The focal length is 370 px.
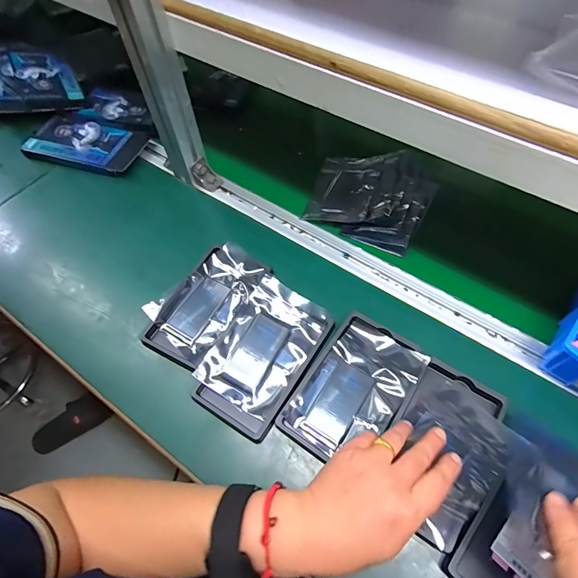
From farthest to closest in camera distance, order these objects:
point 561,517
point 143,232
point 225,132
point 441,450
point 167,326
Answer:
point 225,132 > point 143,232 > point 167,326 > point 441,450 > point 561,517

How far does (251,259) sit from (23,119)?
491 mm

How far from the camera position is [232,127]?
62.7 centimetres

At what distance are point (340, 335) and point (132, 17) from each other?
0.401m

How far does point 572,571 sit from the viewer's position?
0.234 metres

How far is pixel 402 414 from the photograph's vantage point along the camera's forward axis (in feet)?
1.221

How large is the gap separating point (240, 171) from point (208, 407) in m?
0.448

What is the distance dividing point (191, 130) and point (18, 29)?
0.519m

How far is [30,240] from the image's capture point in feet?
1.716

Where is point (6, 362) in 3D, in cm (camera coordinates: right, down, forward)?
(-79.1, 20.9, 104.8)

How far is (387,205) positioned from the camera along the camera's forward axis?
504mm

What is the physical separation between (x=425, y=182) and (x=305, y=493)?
1.463 feet

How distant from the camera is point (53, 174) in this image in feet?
1.932

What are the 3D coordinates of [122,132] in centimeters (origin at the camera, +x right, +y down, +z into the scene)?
(-26.9, -25.3, 61.6)

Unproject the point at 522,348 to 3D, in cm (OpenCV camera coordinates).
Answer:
(27.3, 6.9, 42.4)

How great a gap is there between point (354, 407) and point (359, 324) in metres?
0.100

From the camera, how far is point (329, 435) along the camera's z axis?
0.372m

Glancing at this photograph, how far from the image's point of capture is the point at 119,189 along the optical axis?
22.41 inches

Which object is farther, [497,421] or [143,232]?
[143,232]

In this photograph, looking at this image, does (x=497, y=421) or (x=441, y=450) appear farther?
(x=497, y=421)

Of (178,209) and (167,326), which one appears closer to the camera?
(167,326)

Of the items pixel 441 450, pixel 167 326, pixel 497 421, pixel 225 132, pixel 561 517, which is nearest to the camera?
pixel 561 517

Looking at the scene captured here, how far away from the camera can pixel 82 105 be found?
637 mm
